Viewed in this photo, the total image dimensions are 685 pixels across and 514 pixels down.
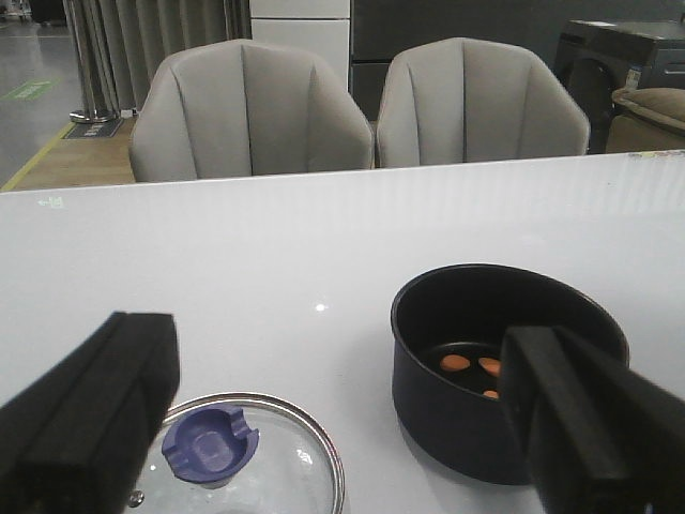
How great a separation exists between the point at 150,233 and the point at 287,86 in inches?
20.60

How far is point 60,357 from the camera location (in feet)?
1.62

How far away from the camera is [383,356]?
49.4 centimetres

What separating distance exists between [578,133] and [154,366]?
1191mm

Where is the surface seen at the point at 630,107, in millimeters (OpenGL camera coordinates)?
(936, 415, -1731)

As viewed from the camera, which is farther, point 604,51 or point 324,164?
point 604,51

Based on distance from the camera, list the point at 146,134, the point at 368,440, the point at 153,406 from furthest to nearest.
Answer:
the point at 146,134, the point at 368,440, the point at 153,406

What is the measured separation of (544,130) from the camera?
1.16 metres

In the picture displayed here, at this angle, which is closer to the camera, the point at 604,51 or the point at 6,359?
the point at 6,359

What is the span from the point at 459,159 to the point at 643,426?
119.5 centimetres

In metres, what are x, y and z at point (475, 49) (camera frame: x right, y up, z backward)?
(0.300, 0.419, -1.199)

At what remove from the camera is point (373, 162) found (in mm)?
1097

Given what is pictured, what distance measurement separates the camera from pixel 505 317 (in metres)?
0.48

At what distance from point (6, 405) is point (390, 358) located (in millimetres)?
436

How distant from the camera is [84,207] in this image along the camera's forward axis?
2.522 ft

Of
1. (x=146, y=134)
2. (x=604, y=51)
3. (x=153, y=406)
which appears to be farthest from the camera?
(x=604, y=51)

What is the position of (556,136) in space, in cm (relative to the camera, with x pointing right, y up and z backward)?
(46.3, 21.5, -115.4)

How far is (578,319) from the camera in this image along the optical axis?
1.427ft

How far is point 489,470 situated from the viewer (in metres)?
0.37

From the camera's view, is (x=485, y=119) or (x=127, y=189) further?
(x=485, y=119)

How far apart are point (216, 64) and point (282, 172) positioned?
0.835 ft

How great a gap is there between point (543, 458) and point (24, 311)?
0.59m

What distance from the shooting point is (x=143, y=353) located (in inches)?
3.53
